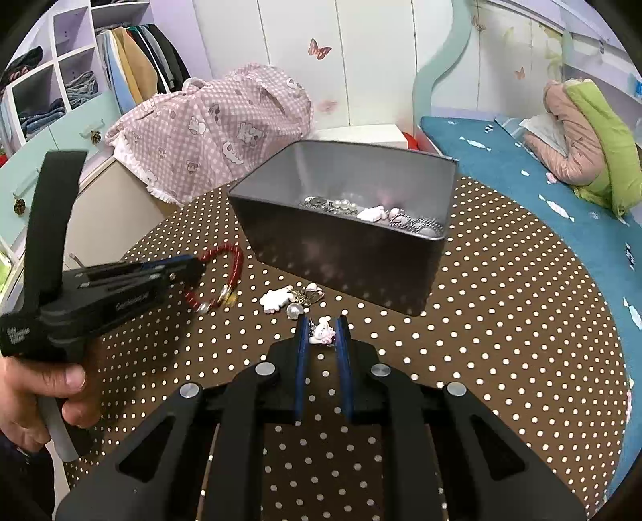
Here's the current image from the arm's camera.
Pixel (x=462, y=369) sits 12.0 centimeters from the camera.
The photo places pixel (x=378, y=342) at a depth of 14.4 centimeters.
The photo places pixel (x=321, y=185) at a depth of 23.3 centimeters.
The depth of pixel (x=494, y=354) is 11.9 centimeters.
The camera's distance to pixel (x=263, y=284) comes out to 18.9 centimeters.
